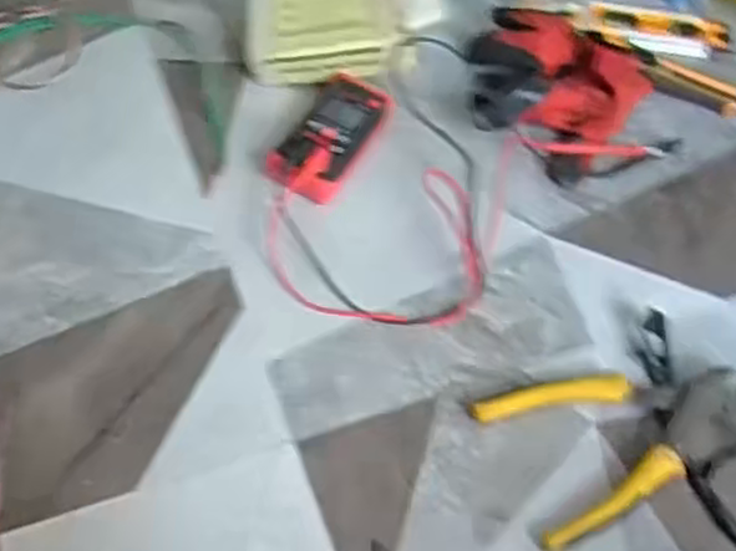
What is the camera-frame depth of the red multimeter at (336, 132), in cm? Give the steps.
Opposite edges: (364, 81), (290, 191)
Physical span across the line of sight ~ 11.1 cm
Apparent span = sqrt((364 - 290)**2 + (191 - 81)**2) = 133 px
Focal length ~ 890 px
Depth = focal length * physical span / apparent span = 890 * 11.1 / 133 = 74.3 cm
